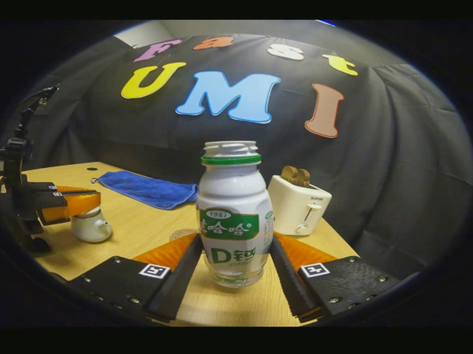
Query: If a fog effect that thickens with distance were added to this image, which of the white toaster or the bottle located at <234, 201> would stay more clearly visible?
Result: The bottle
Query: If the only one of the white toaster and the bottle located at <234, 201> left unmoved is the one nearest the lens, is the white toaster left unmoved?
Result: No
